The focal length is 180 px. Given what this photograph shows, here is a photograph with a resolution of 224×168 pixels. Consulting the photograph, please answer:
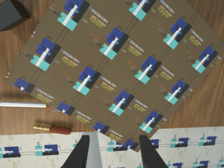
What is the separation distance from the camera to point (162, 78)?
0.855 feet

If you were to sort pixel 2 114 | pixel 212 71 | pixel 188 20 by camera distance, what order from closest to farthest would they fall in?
pixel 188 20
pixel 2 114
pixel 212 71

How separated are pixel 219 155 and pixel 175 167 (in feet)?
1.40

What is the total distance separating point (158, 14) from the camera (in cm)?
22.8

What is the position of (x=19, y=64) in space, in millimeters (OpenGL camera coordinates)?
(-115, 24, -221)

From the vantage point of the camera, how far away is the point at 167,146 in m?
1.48

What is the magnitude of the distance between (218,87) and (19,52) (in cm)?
38.8

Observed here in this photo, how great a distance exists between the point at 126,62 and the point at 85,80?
0.06 m

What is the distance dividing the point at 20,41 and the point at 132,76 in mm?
185

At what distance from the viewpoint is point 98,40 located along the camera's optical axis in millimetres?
226

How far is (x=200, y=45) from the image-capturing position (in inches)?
9.93

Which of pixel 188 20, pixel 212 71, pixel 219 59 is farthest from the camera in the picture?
pixel 212 71

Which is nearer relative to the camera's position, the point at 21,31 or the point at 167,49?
the point at 167,49

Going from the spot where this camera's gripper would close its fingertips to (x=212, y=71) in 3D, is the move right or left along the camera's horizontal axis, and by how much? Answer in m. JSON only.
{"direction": "right", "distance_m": 0.200}

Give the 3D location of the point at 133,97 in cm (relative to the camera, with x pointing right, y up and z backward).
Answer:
(3.2, -2.0, -26.3)

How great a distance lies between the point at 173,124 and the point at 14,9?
0.35 m

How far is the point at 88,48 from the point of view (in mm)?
228

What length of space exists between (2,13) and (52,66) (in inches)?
3.66

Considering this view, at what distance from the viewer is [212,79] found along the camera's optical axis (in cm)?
36.4

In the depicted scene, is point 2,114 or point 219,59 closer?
point 219,59

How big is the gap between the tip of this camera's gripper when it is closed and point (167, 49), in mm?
150

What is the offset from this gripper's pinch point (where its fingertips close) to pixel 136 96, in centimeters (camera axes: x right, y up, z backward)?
(3.4, 2.9, -10.7)

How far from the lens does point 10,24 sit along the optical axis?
23.4 cm

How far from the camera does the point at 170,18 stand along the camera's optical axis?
0.23 metres

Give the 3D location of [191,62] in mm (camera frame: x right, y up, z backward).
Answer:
(115, 31, -259)

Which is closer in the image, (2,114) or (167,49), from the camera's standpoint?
(167,49)
